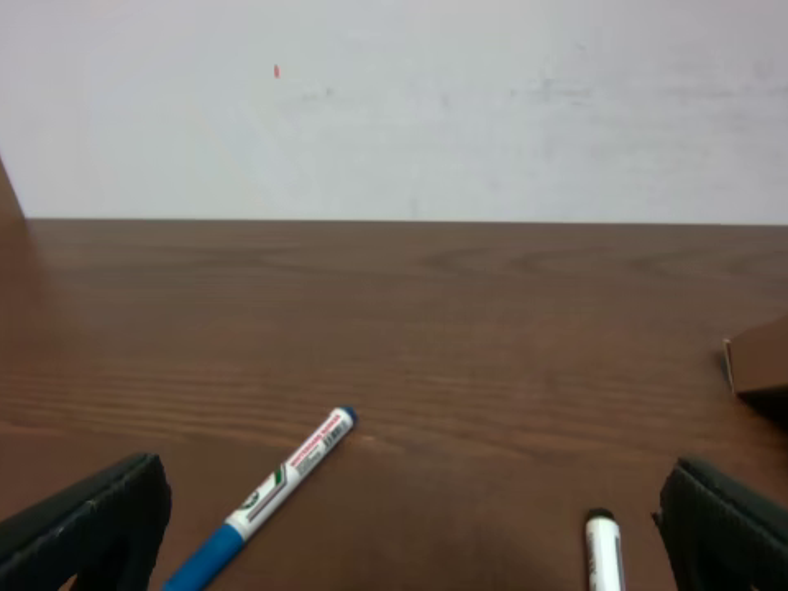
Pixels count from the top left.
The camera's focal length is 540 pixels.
gripper aim correction toward the blue marker - left: 9.5 centimetres / down: 15.3 centimetres
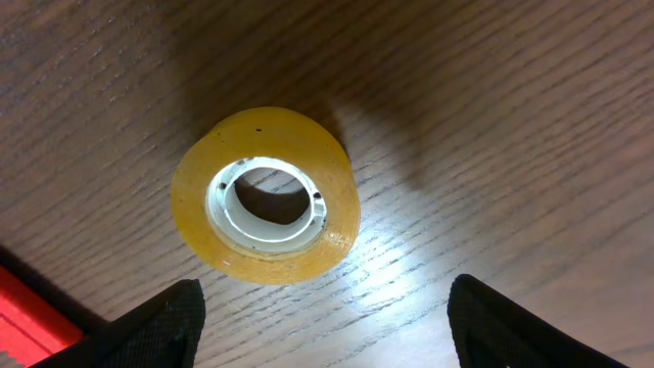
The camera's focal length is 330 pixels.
gripper aim correction toward the yellow tape roll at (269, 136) - left: 1.4 centimetres / up: 4.6 centimetres
